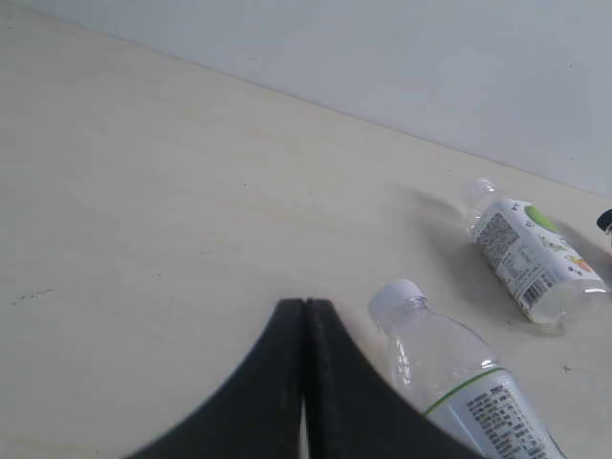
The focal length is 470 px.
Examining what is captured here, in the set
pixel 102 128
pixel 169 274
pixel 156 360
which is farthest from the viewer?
pixel 102 128

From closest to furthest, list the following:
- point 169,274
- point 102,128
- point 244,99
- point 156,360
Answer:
point 156,360 < point 169,274 < point 102,128 < point 244,99

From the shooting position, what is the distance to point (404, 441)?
2.44 inches

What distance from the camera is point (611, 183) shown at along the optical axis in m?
0.74

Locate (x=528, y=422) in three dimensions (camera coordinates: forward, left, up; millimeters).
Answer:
(259, -122, -116)

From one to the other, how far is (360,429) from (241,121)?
1.723 ft

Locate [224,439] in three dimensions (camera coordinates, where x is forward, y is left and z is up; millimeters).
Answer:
(61, 10, -30)

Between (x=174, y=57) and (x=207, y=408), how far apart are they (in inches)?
25.35

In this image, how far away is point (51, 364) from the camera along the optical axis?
268mm

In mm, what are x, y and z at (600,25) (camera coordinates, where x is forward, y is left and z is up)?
(595, -371, 230)

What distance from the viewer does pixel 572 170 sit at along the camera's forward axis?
0.73 metres

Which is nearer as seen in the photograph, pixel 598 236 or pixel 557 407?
pixel 557 407

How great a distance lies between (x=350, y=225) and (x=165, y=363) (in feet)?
0.77

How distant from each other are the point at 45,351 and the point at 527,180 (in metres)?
0.66

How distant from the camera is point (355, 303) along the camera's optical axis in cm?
38.4

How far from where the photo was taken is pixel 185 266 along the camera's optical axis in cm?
35.7

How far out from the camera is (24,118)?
436mm

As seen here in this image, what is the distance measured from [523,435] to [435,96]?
0.50m

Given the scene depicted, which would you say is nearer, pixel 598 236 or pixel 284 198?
pixel 284 198

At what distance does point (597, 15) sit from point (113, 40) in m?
0.62

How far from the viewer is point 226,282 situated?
1.170 feet

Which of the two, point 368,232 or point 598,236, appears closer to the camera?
point 368,232

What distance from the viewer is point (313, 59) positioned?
0.64 metres
